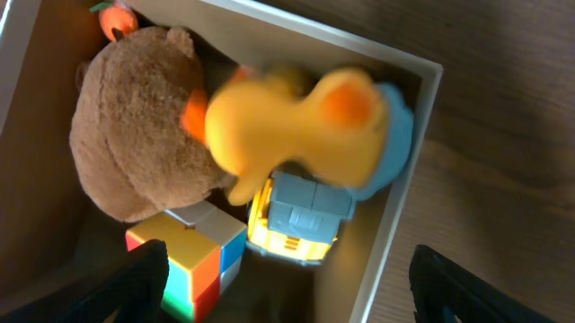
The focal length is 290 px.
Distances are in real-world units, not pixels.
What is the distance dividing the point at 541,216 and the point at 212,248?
0.900 ft

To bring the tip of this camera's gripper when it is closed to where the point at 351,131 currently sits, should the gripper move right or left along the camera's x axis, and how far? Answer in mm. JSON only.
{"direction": "right", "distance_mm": 29}

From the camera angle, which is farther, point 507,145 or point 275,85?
point 507,145

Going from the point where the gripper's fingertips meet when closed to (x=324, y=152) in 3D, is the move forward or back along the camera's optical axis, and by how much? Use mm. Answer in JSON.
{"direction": "forward", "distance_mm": 34}

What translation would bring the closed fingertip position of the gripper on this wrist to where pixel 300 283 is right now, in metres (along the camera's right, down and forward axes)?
(0.013, 0.064, 0.137)

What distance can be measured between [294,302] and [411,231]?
0.368 feet

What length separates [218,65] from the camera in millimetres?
208

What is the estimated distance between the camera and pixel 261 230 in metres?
0.17

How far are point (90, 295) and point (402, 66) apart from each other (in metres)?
0.14

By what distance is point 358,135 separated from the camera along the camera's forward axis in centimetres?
12.5

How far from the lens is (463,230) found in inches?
9.60

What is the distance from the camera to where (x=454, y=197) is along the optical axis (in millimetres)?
243

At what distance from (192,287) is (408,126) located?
13.8 cm

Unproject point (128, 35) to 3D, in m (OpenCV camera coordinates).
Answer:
(-0.087, -0.070, 0.161)

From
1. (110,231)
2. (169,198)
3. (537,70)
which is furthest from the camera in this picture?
(537,70)

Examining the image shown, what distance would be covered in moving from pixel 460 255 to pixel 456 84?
14.3 cm

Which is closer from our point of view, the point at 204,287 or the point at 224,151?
the point at 224,151

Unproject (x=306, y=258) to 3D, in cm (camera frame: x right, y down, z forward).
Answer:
(1.3, 5.8, 17.1)

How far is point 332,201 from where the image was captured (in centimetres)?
15.2

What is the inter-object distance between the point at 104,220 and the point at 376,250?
200 millimetres

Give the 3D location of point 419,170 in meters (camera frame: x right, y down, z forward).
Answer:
(0.111, 0.008, 0.240)

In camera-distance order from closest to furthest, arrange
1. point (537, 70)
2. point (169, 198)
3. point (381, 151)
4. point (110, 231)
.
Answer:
1. point (381, 151)
2. point (169, 198)
3. point (110, 231)
4. point (537, 70)

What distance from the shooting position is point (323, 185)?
0.497 feet

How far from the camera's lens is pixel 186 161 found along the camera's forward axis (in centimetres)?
15.2

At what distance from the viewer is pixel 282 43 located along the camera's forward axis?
0.478 feet

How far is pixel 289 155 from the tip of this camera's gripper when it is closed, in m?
0.06

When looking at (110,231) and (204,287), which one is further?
(110,231)
